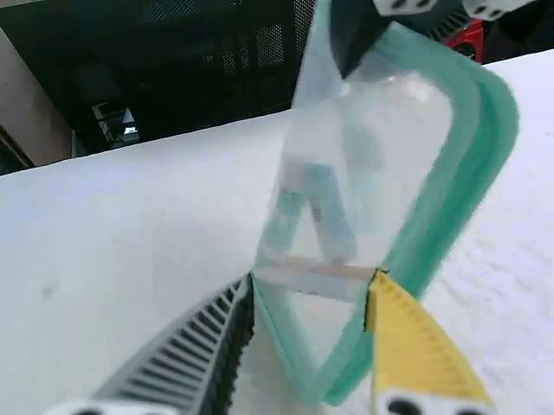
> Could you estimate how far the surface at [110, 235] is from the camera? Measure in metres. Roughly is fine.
approx. 0.39 m
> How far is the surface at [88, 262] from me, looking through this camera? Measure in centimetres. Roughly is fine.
approx. 36 cm
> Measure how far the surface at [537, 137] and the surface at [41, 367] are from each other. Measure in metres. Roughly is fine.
approx. 0.50 m
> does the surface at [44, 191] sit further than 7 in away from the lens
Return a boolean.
true
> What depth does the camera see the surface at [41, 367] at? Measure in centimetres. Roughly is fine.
approx. 29 cm
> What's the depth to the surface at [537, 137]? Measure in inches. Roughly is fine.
approx. 16 in
